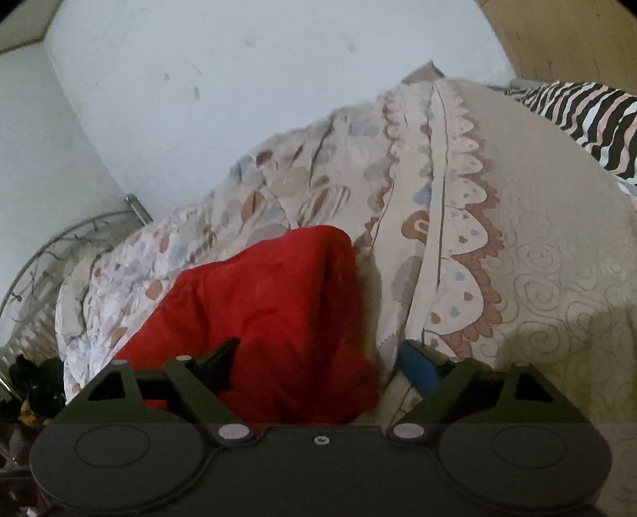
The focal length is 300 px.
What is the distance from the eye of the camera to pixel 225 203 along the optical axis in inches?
22.44

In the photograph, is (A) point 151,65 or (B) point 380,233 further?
(A) point 151,65

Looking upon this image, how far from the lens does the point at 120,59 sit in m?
1.153

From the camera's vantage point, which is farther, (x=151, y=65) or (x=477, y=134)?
(x=151, y=65)

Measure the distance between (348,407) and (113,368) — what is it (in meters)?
0.088

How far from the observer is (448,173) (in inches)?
9.42

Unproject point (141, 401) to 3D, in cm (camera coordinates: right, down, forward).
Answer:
(-4.5, 3.2, 5.9)

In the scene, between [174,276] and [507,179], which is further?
[174,276]

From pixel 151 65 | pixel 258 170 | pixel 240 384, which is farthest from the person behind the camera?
pixel 151 65

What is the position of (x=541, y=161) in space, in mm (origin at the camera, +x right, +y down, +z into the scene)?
(191, -97, 192)

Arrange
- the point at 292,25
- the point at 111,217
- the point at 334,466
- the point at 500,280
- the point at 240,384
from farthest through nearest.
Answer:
the point at 111,217 → the point at 292,25 → the point at 500,280 → the point at 240,384 → the point at 334,466

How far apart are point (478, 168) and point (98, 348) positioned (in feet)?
2.610

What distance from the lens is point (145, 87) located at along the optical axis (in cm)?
126.6

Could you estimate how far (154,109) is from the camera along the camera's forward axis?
4.438 ft

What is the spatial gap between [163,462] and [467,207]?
0.712 feet

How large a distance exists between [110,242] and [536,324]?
2.076m

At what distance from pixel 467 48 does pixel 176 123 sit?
5.032ft

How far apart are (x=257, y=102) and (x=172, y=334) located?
56.38 inches

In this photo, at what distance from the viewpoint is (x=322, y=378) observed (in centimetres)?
11.3

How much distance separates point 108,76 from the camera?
48.54 inches

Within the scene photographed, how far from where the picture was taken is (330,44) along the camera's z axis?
1.013m

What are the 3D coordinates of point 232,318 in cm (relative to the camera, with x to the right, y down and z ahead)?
(-4.2, 2.1, 13.6)

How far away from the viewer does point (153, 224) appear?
83.9 cm
